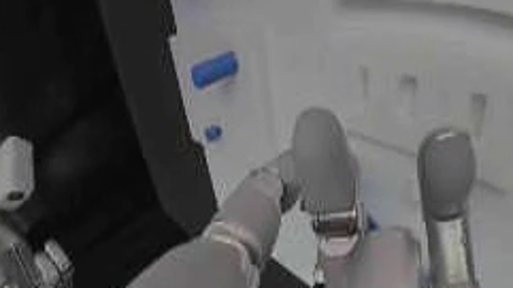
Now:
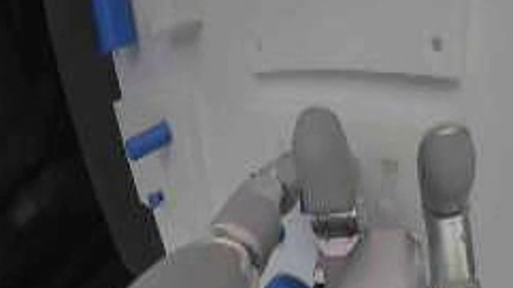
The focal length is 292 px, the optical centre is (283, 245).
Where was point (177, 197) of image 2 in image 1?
[238, 130]
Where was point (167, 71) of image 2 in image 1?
[236, 0]
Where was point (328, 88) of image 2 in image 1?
[421, 21]
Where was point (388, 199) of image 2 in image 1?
[474, 135]
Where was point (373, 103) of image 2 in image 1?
[466, 39]
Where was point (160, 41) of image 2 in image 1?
out of view
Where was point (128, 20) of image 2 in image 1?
out of view
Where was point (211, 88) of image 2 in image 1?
[288, 16]
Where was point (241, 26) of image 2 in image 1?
out of view
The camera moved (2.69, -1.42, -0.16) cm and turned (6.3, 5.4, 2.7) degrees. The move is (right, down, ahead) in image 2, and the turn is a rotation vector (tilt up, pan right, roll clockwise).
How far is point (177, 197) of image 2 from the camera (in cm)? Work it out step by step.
Match in image 1: (238, 130)
Lens distortion: too large to triangulate
Depth ≈ 23.0 cm
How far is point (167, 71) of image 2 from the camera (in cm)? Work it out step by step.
Match in image 1: (236, 0)
Lens distortion: too large to triangulate
Depth ≈ 18.0 cm
